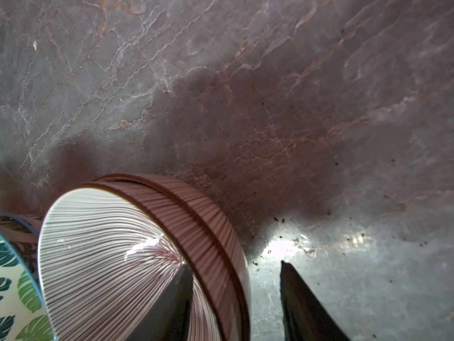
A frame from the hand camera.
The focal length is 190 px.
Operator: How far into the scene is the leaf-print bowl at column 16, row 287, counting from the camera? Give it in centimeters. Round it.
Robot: The range from the camera to the leaf-print bowl at column 16, row 287 is 17 centimeters.
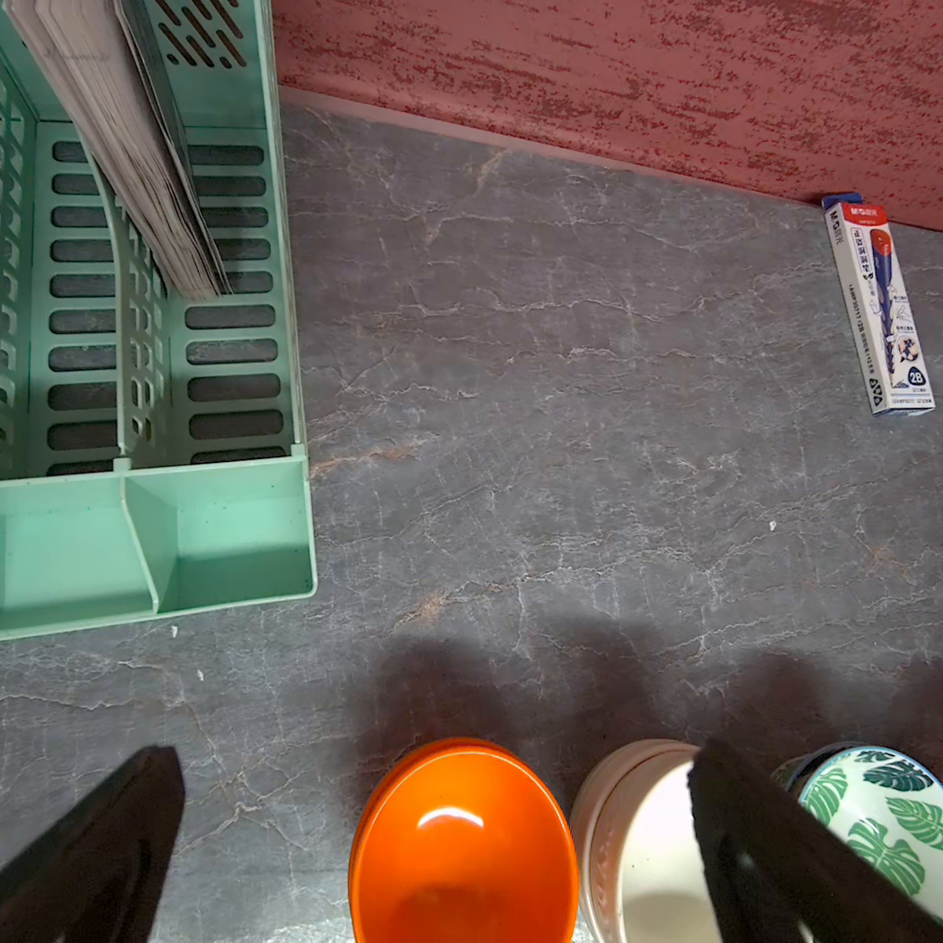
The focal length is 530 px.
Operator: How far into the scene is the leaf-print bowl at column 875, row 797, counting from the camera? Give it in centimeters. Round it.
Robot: The range from the camera to the leaf-print bowl at column 875, row 797 is 33 centimeters.
